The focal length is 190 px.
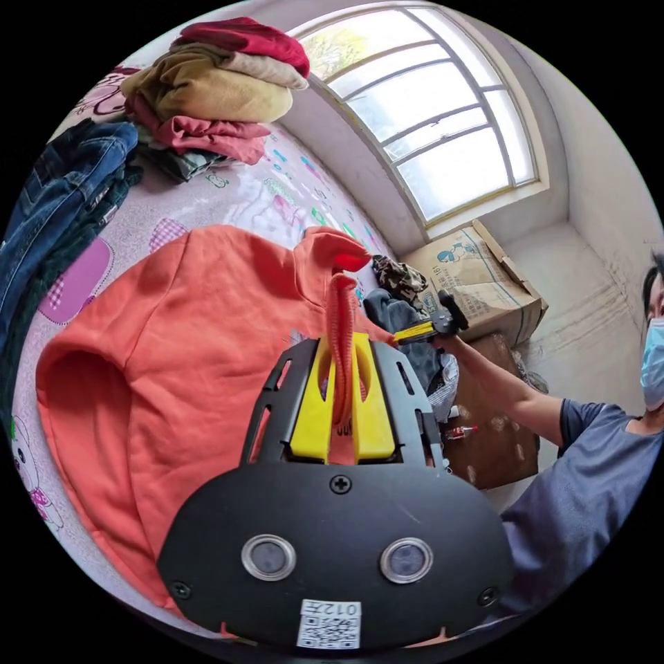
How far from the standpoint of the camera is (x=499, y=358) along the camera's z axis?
111.1cm

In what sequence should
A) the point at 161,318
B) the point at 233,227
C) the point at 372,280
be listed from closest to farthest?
the point at 161,318
the point at 233,227
the point at 372,280

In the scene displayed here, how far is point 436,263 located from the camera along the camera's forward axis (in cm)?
168.0

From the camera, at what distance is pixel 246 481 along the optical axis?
0.046m

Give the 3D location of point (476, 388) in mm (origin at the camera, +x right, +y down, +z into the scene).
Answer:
(1026, 359, 1151)

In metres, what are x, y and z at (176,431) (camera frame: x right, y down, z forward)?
(-0.168, 0.099, 0.151)

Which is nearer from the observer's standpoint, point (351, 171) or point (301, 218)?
point (301, 218)

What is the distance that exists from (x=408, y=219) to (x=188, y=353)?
2.264 m

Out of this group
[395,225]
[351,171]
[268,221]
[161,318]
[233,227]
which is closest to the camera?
[161,318]

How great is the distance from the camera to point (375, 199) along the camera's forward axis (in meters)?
1.627

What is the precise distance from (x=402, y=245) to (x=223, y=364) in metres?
2.354

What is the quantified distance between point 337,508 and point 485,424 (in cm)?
152.3

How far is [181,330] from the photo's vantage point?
0.196 m

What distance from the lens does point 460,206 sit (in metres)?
1.741

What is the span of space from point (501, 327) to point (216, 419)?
175.2 centimetres

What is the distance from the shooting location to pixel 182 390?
0.175 metres

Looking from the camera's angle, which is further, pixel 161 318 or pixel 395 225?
pixel 395 225

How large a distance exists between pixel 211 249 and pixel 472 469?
1675mm

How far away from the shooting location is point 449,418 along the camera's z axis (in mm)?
1192

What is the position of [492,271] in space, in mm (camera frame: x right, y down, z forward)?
(1442, -610, 1366)

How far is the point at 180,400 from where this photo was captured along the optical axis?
0.557ft

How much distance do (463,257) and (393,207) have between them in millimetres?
865

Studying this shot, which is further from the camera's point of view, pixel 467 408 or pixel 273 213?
pixel 467 408
